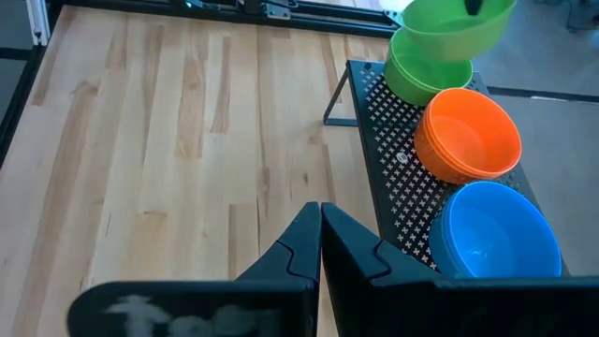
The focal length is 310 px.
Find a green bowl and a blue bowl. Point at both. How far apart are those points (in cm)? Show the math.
Green bowl: pixel (452, 36), depth: about 36.4 cm
Blue bowl: pixel (491, 227), depth: about 35.3 cm
Gap in the image plane: about 23.3 cm
Depth gap = 36.4 - 35.3 = 1.1 cm
Straight-line distance = sqrt(gap in the image plane^2 + depth gap^2) = sqrt(23.3^2 + 1.1^2) = 23.3 cm
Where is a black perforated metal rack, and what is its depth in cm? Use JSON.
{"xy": [410, 195], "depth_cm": 36.7}
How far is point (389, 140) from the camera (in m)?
0.397
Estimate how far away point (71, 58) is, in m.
0.533
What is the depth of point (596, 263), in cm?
168.1
